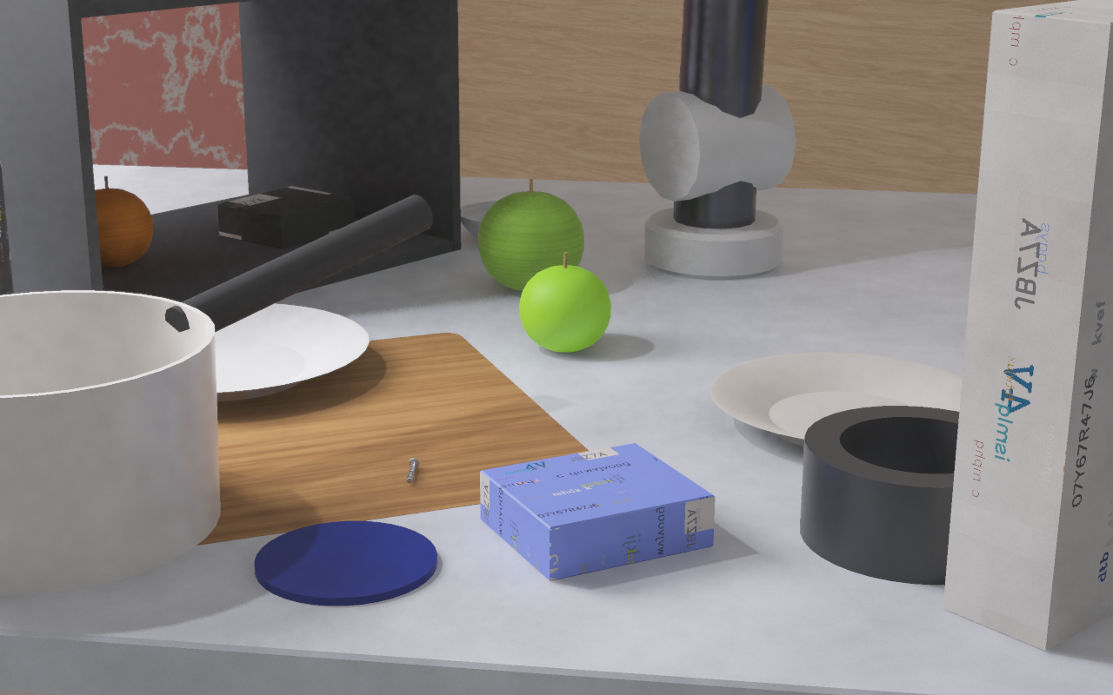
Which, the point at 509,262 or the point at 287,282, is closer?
the point at 287,282

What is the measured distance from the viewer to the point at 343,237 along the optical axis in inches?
36.40

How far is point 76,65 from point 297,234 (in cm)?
30.5

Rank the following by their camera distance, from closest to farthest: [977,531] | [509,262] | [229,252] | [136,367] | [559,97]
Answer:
[977,531] < [136,367] < [509,262] < [229,252] < [559,97]

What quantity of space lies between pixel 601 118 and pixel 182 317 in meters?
3.186

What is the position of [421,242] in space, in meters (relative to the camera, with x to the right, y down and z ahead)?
(-0.108, -0.083, 1.336)

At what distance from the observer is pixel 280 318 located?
3.665ft

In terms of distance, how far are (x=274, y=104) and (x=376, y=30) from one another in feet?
0.497

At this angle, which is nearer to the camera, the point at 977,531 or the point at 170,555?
the point at 977,531

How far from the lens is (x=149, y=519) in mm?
773

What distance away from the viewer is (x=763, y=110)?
1.262 meters

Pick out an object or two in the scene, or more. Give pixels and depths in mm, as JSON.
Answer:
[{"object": "coaster", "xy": [345, 563], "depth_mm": 779}]

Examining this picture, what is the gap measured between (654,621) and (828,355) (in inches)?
13.70

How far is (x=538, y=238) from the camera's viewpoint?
119.2 centimetres

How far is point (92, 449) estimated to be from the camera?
0.744m

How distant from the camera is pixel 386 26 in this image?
52.60 inches

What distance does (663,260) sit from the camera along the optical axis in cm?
127.8

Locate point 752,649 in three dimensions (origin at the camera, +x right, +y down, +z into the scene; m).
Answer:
(0.083, 0.128, 0.709)
